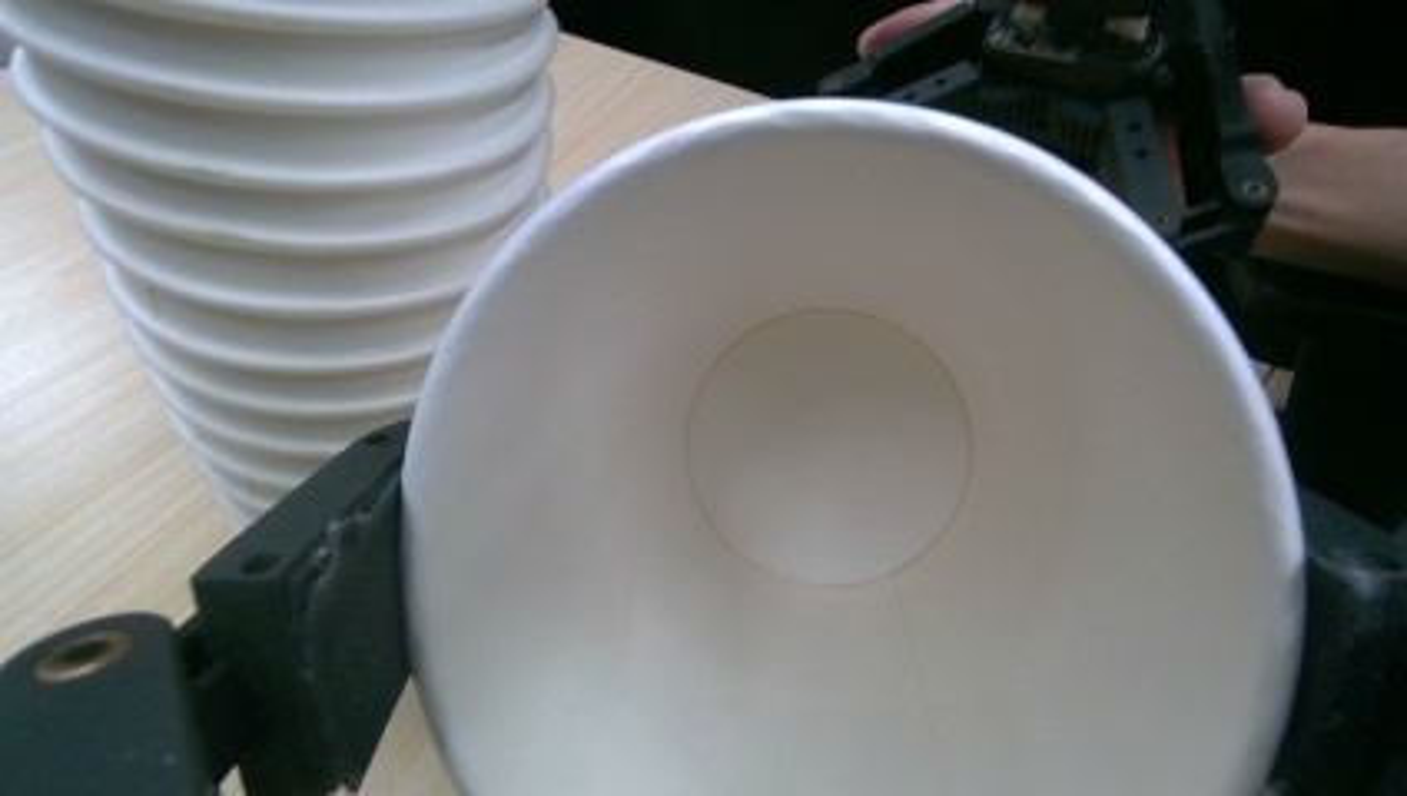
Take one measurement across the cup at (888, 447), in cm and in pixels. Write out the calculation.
Actual span ≈ 8.2 cm
Opposite edges: (409, 447), (1279, 447)
Apparent span = 1279 - 409 = 870 px
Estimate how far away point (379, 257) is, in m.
0.124
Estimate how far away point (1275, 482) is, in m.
0.064
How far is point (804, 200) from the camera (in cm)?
7.6
